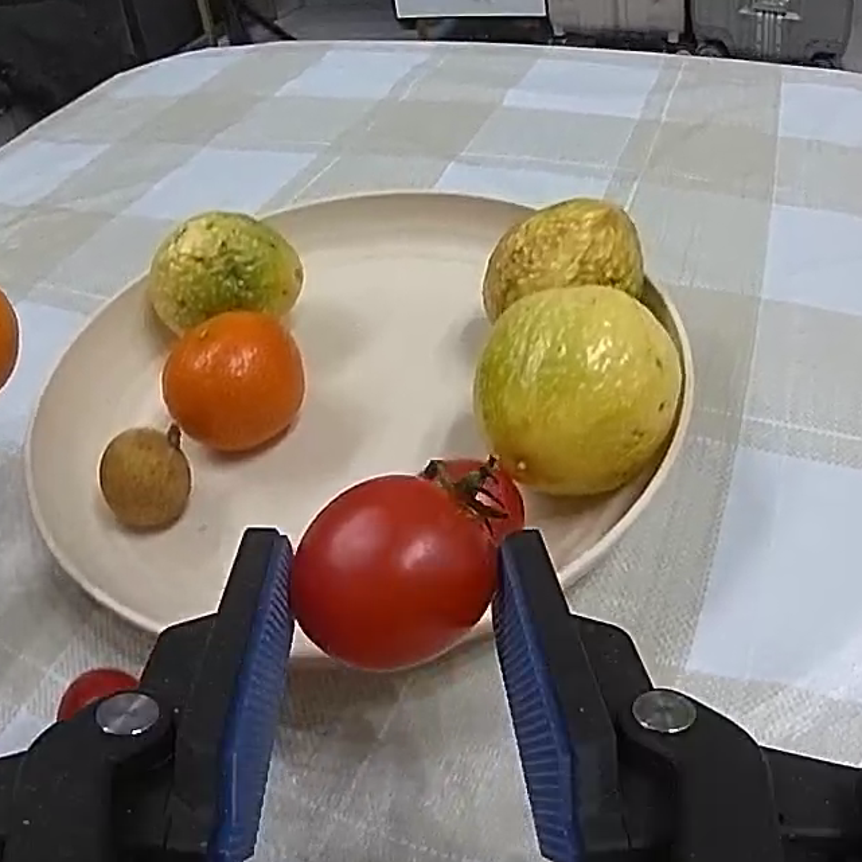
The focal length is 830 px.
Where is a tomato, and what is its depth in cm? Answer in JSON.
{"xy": [392, 570], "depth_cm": 11.0}
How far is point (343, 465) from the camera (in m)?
0.239
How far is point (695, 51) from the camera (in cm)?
153.8
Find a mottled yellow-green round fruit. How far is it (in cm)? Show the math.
Position in the image: (578, 370)
Endpoints: (578, 287), (578, 495)
Span in the image = 495 - 287 = 208 px
Real span ≈ 5.0 cm
Distance = focal length × real span / span in the image = 830 × 5.0 / 208 = 20.0 cm
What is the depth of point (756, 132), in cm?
37.7
